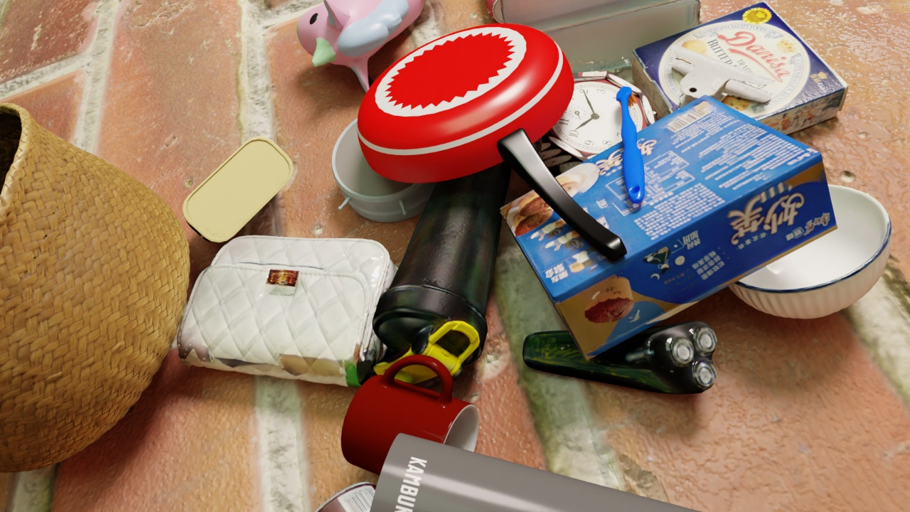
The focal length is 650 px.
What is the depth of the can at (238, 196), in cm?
68.8
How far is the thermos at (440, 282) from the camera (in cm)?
57.6
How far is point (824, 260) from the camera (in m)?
0.46
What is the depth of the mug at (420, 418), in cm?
49.9
